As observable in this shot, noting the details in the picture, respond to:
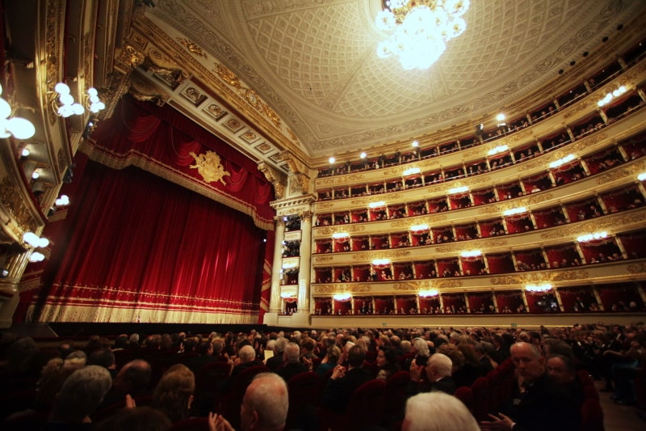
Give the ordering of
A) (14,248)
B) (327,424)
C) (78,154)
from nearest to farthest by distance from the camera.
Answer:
(327,424) < (14,248) < (78,154)

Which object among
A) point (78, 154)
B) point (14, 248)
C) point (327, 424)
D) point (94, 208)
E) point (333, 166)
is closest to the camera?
point (327, 424)

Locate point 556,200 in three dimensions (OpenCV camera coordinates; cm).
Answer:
(998, -65, 1188)

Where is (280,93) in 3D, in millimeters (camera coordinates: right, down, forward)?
(-2371, -6818, 15555)

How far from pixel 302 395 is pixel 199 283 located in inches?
493

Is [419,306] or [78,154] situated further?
[419,306]

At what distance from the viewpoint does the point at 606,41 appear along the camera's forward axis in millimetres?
11242

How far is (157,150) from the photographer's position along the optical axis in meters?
11.7

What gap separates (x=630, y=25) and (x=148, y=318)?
21895 mm

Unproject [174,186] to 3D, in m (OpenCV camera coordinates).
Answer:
(-7.34, -1.43, 13.71)

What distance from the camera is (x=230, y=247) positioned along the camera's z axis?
15.8 meters

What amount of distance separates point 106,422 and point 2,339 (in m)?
4.65

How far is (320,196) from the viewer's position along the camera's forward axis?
18.2 m

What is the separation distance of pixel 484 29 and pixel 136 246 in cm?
1836

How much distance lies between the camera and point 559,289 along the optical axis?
11.0 metres

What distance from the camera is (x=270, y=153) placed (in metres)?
16.3

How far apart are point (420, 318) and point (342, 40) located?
14014mm

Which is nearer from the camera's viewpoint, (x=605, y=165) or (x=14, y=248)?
(x=14, y=248)

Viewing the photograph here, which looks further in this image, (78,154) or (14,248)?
(78,154)

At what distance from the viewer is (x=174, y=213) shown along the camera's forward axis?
13.5 metres

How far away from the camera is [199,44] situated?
1248 centimetres

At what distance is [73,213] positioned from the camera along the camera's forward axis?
32.9 feet

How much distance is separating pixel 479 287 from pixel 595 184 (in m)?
5.99
